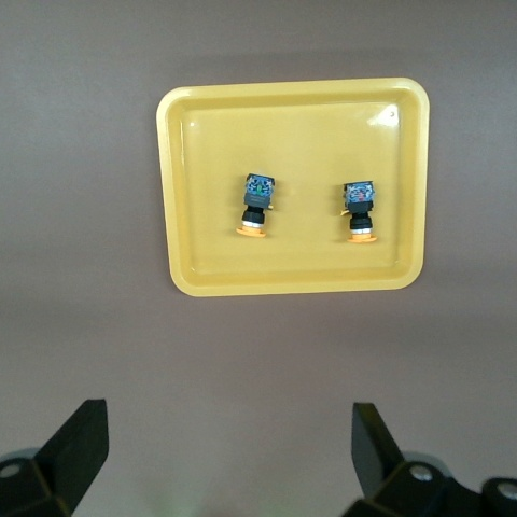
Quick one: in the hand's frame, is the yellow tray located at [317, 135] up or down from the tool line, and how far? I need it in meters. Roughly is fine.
up 0.18

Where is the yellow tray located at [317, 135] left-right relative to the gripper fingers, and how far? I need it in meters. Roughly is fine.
right 0.09

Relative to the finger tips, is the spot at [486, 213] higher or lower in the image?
higher

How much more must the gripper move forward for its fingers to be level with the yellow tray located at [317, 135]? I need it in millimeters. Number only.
397

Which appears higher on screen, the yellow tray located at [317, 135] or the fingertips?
the yellow tray located at [317, 135]

